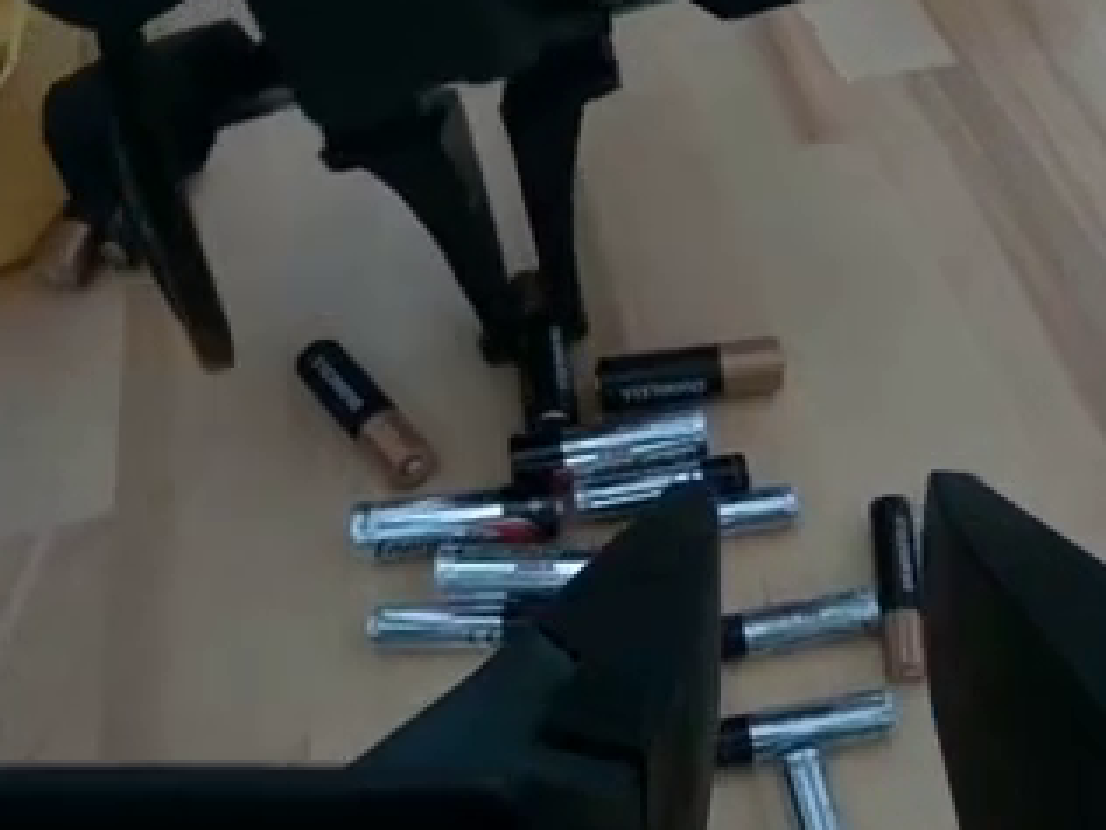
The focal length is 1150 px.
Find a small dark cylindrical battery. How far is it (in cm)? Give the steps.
Position in the image: (894, 513)
Edges: (889, 495), (910, 679)
Size in the image = √((910 - 889)² + (679 - 495)²) = 185 px
True size ≈ 4.3 cm
Depth = focal length × true size / size in the image = 1150 × 4.3 / 185 = 26.7 cm
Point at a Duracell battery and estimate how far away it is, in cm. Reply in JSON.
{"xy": [334, 376], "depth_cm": 29.5}
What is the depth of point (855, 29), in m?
0.399
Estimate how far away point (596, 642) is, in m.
0.072
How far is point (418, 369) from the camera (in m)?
0.311
